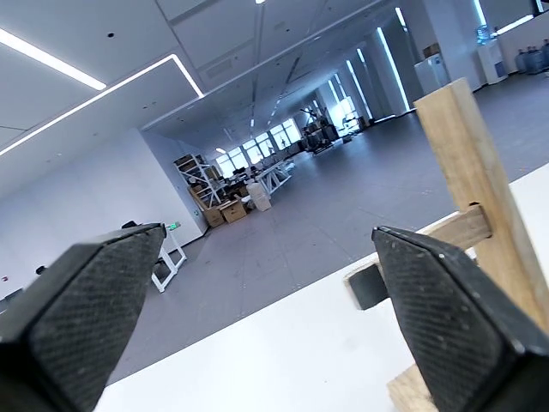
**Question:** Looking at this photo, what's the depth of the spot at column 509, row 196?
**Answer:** 135 millimeters

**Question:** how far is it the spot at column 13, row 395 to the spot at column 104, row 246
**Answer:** 33 millimeters

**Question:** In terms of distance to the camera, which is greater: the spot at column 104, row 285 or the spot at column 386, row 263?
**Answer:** the spot at column 386, row 263

